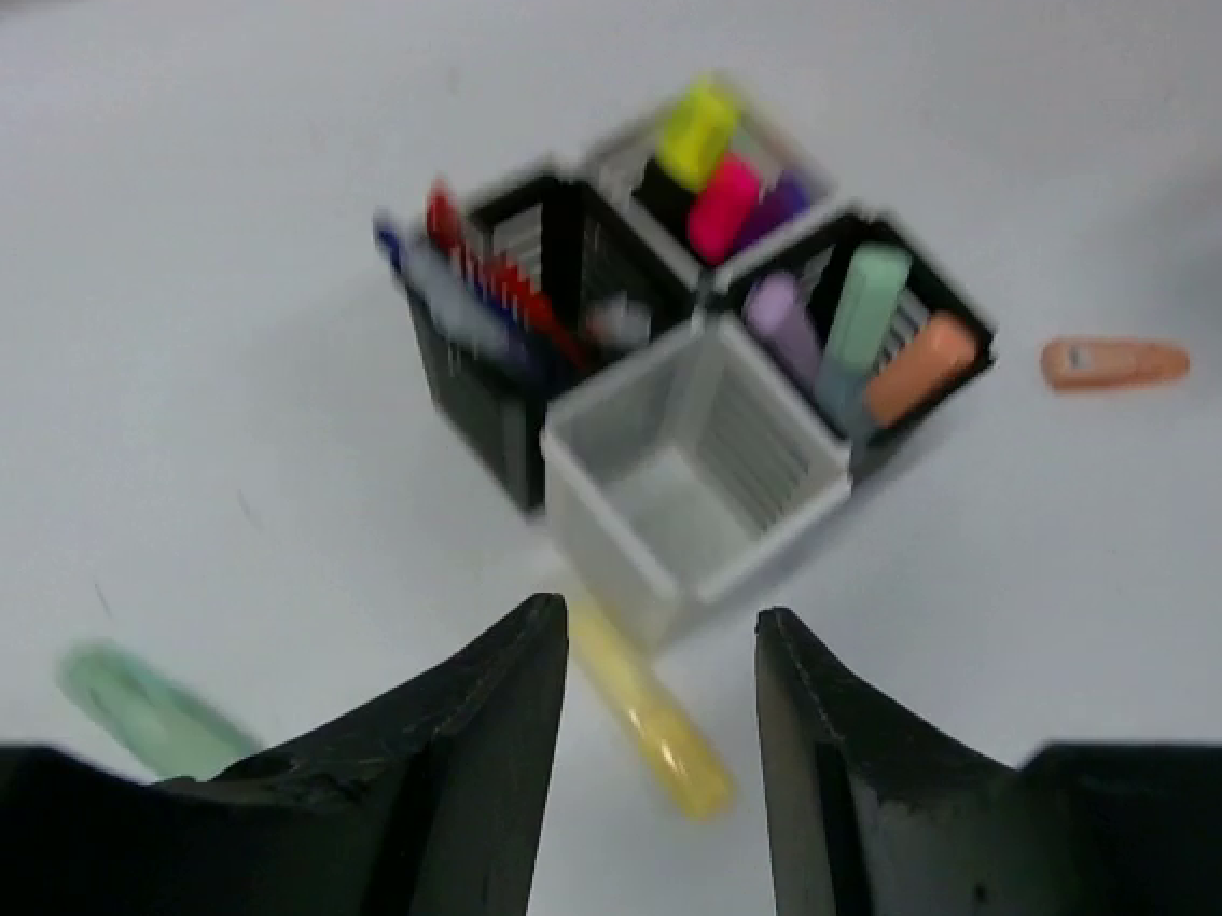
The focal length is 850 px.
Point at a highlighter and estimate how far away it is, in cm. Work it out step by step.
Pixel: (725, 203)
Opposite edges: (698, 196), (745, 223)
Apparent size = √((745 − 698)² + (223 − 196)²) = 54 px
True size ≈ 2.3 cm
Distance = focal length × true size / apparent size = 850 × 2.3 / 54 = 36.2 cm
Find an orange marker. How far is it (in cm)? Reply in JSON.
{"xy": [1080, 363], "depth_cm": 44.3}
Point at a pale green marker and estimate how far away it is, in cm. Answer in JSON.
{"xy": [145, 710], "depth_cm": 31.8}
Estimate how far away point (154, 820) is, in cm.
4.2
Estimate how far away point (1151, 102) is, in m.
0.55
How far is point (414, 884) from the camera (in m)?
0.07
